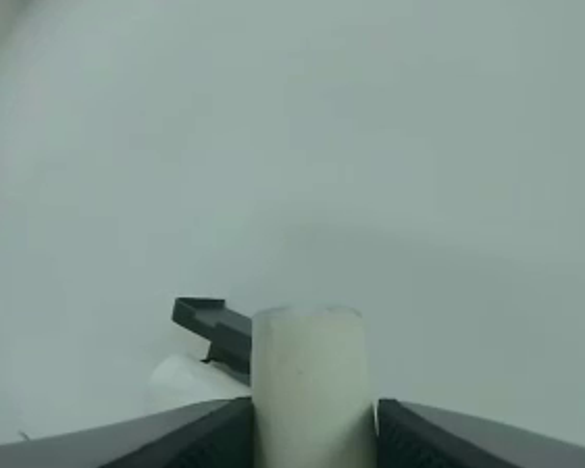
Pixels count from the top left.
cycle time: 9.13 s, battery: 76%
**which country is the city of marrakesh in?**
marrakesh is in morocco.

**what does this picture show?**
a pale, rounded cylinder-like object sits between two dark gripper fingers, with a dark angular piece and another white object behind it on a plain light surface.

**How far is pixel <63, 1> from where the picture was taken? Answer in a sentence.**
Its depth is about 95.2 cm.

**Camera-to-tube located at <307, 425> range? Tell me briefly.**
Estimated at 10.2 cm.

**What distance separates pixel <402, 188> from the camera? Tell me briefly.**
About 32.9 cm from the camera.

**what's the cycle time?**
9.13 s

